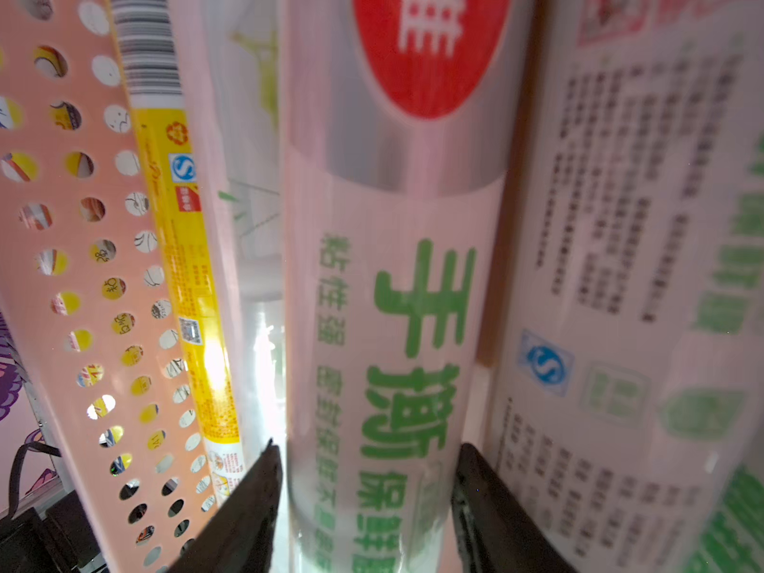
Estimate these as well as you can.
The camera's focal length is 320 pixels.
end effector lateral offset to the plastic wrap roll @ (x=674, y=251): 5cm right
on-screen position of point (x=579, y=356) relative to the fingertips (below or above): above
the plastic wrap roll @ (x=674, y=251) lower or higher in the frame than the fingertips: higher
